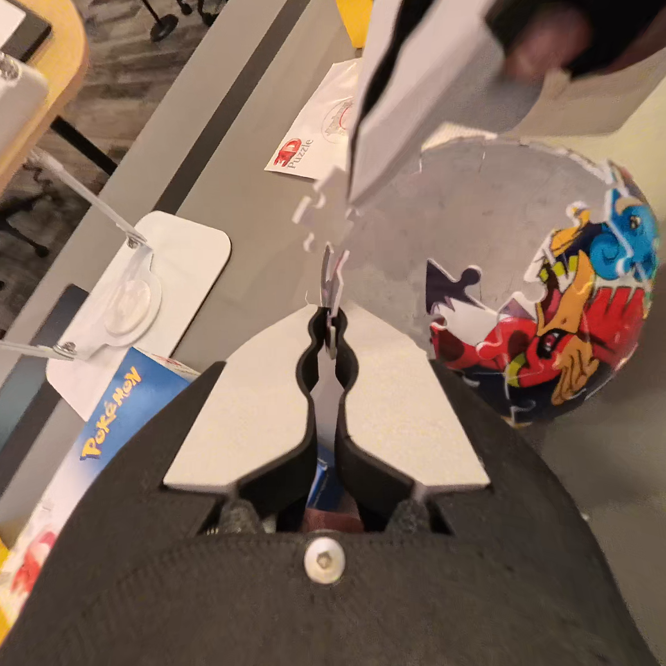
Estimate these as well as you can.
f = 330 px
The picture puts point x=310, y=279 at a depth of 0.279 m.
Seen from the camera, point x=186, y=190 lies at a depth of 0.392 m.
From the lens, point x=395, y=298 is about 0.117 m away.
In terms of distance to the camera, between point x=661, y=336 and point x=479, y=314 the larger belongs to point x=661, y=336.
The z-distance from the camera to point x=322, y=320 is 0.118 m.
